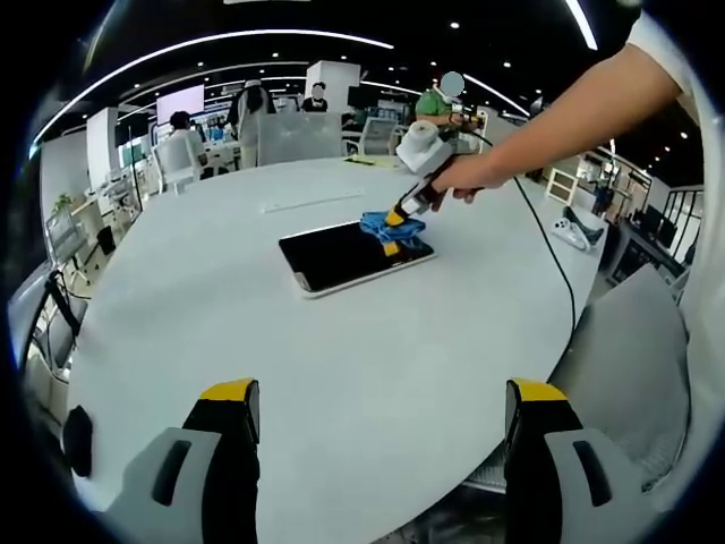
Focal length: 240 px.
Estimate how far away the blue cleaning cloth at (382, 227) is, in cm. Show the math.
True size ≈ 11.2 cm
Edges: (361, 223), (417, 234)
Apparent size = √((417 - 361)² + (234 - 223)²) = 57 px
Distance = focal length × true size / apparent size = 240 × 11.2 / 57 = 47.2 cm
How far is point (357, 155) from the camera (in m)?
1.14
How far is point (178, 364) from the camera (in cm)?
19.2
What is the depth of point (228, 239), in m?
0.41
